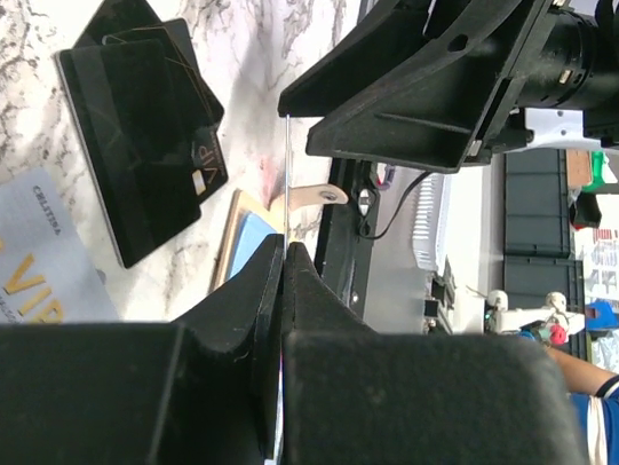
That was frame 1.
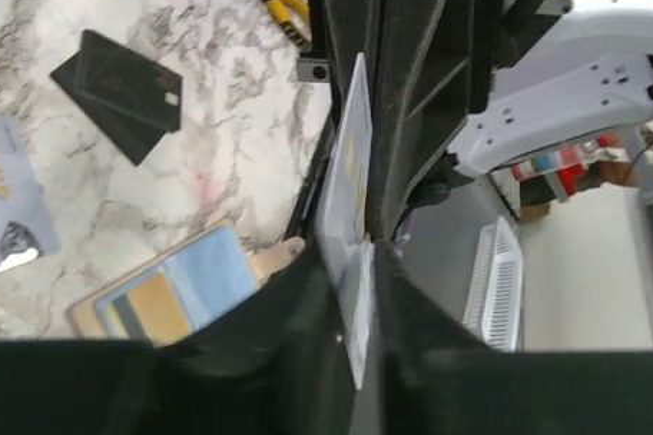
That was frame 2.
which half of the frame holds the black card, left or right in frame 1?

left

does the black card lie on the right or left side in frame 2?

left

